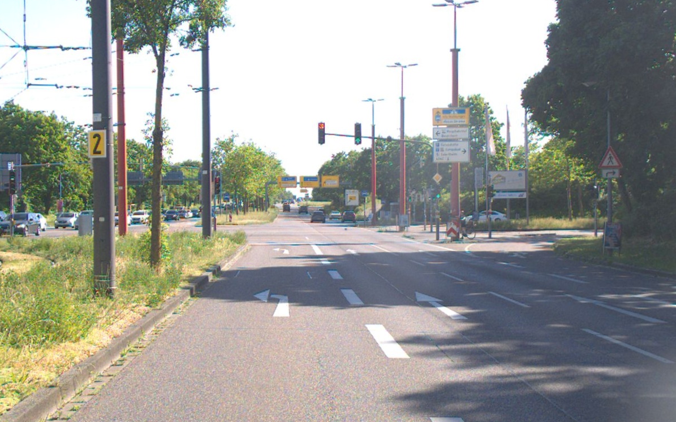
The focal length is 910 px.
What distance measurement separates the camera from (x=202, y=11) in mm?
20510

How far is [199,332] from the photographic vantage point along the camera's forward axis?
462 inches

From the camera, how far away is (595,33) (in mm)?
29865

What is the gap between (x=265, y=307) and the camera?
1513cm

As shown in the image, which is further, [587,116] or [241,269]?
[587,116]

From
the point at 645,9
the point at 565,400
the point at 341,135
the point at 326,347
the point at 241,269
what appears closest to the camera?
the point at 565,400

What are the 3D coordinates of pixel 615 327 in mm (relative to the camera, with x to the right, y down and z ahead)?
(3959, 1591, 13269)

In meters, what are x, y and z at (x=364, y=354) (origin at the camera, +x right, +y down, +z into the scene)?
(0.30, 1.54, 10.32)

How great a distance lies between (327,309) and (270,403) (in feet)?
24.6

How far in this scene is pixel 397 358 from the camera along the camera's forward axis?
9.94 m

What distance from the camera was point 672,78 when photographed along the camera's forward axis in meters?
30.5

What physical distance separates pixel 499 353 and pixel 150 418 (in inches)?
199

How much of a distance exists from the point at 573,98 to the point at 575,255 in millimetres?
7625

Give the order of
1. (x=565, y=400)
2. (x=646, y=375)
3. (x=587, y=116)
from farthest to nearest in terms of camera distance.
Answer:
(x=587, y=116) > (x=646, y=375) > (x=565, y=400)

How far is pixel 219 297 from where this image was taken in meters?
16.5

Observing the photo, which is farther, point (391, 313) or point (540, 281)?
point (540, 281)

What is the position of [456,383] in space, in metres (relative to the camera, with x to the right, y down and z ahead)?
(1.10, 1.53, 8.54)

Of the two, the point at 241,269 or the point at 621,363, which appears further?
the point at 241,269

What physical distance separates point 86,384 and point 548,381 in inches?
169

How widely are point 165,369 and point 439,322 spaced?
549cm

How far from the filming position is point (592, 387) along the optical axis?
8547 mm

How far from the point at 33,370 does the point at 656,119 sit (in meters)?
29.2

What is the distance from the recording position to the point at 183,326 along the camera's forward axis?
1233cm
